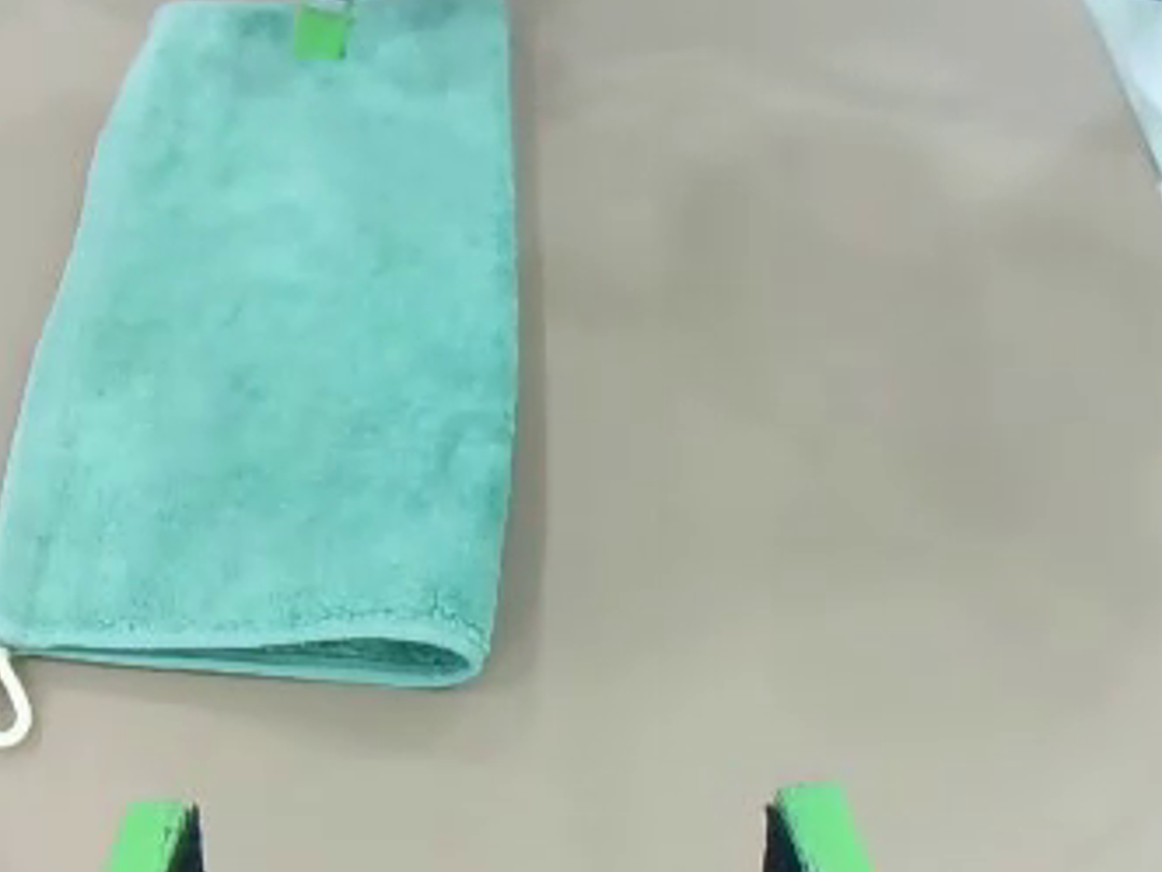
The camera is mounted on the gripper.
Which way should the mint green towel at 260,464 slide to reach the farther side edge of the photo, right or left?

Right

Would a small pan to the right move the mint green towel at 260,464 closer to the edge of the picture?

Yes

